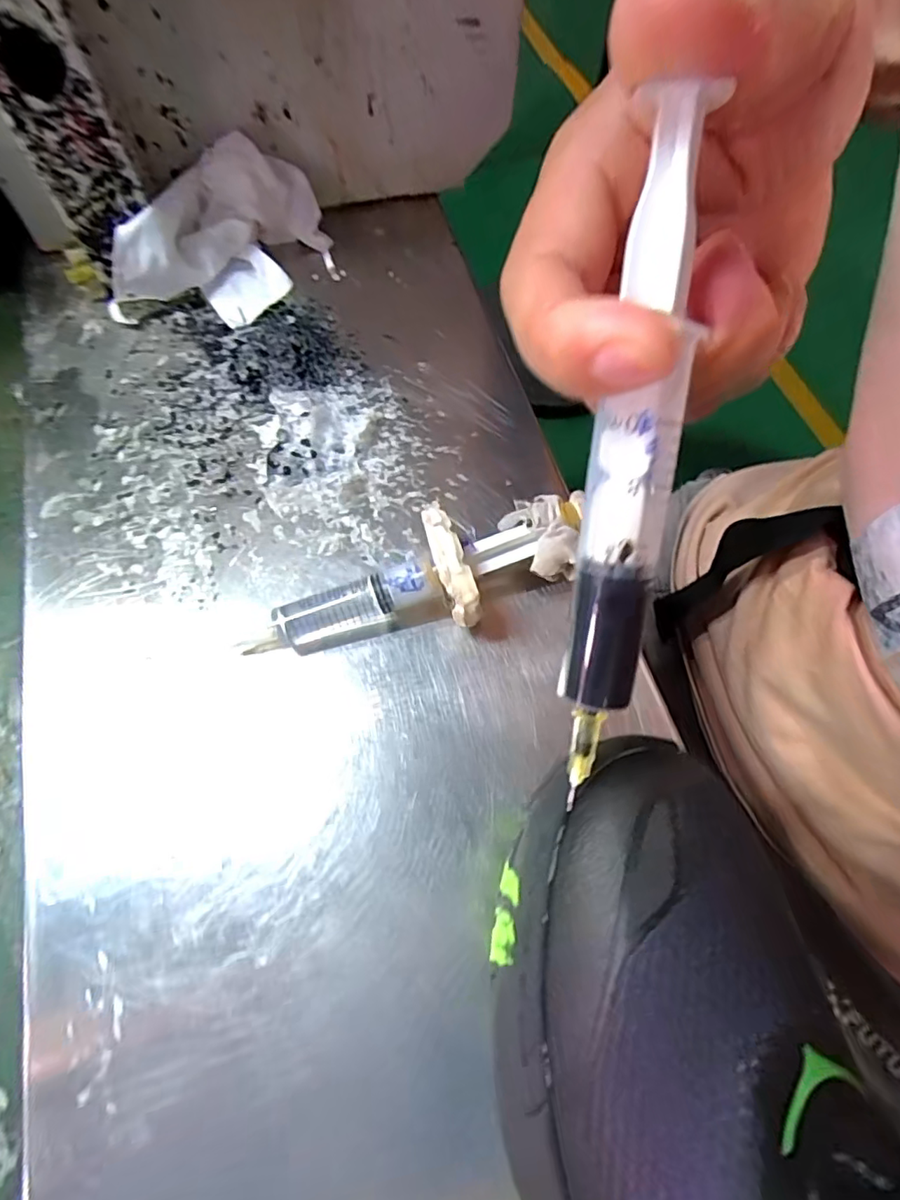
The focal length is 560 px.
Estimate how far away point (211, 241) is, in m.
0.268
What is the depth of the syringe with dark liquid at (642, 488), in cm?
11.1
